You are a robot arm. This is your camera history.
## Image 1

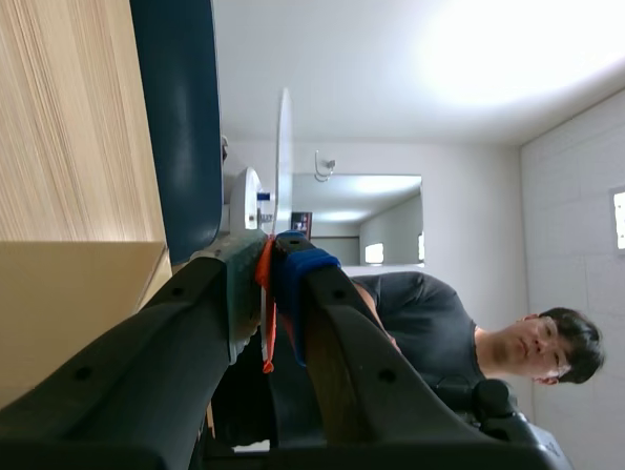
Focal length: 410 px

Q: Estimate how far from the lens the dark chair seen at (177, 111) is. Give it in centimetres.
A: 55 centimeters
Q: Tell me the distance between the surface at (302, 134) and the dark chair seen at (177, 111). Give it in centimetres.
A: 207 centimeters
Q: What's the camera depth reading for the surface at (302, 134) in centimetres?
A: 257 centimeters
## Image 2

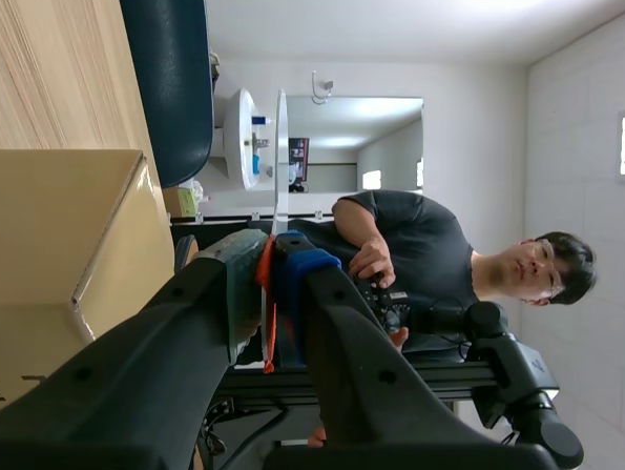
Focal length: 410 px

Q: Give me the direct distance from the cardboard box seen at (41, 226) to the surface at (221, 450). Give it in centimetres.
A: 86 centimeters
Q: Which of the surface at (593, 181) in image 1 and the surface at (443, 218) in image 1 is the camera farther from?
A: the surface at (443, 218) in image 1
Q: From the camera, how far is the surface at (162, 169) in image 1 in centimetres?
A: 56 centimeters
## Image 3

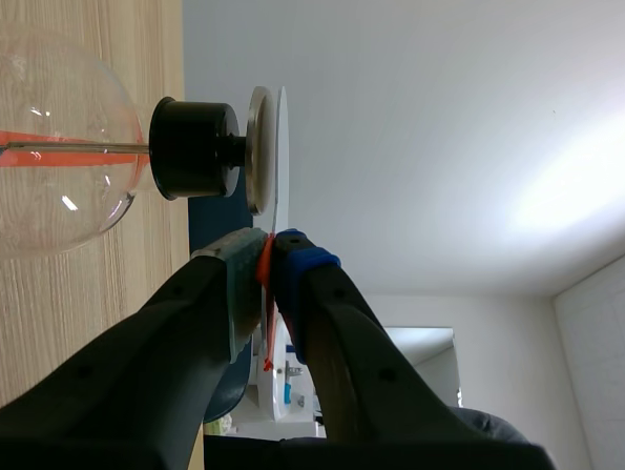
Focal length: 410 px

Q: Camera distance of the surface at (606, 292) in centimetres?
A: 221 centimeters
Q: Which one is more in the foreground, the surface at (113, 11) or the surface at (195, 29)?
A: the surface at (113, 11)
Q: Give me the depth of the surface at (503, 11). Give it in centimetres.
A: 100 centimeters
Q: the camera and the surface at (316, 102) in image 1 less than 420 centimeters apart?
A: yes
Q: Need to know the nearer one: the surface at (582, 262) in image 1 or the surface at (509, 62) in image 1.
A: the surface at (509, 62) in image 1
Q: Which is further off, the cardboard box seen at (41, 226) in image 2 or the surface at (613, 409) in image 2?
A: the surface at (613, 409) in image 2
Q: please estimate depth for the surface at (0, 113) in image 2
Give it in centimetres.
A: 24 centimeters
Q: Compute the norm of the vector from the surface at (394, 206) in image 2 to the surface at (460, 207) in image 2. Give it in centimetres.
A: 166 centimeters
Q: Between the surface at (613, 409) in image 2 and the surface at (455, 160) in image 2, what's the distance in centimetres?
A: 156 centimeters
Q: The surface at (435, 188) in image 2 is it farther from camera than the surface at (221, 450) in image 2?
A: yes
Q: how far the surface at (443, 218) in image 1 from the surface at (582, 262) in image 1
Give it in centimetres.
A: 80 centimeters
